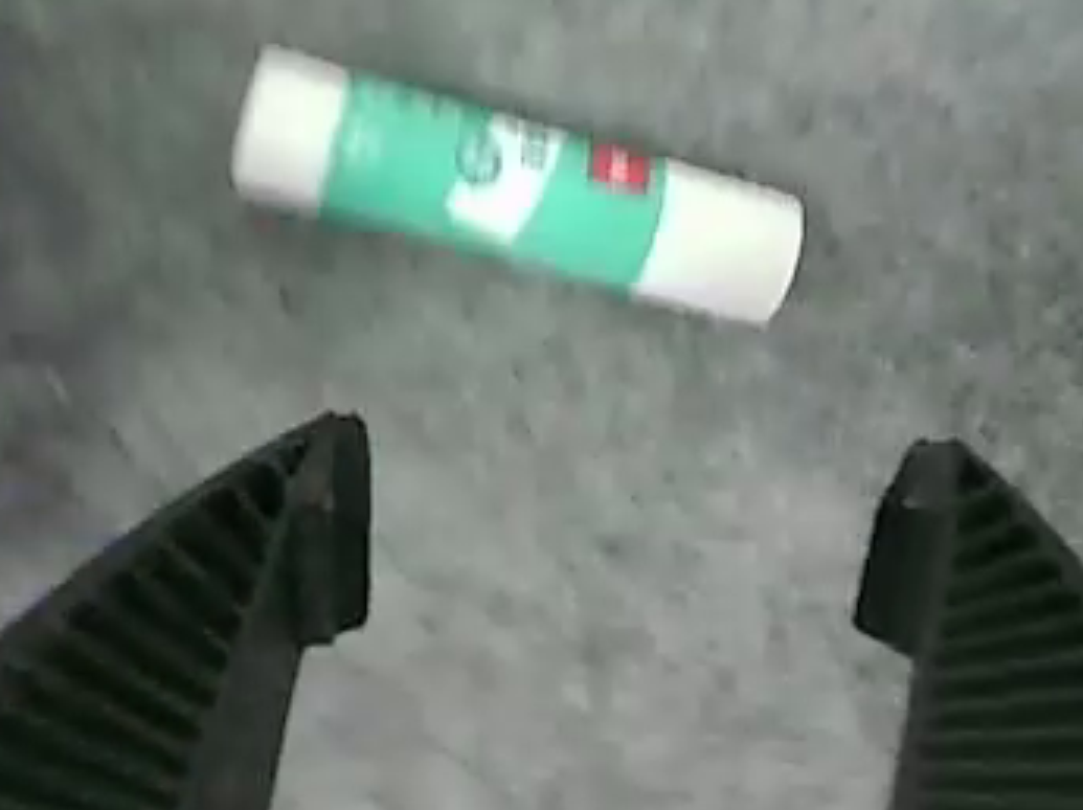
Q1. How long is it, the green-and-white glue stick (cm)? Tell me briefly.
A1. About 8.7 cm, I think.

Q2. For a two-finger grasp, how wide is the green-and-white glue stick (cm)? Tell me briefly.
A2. Roughly 2.1 cm.

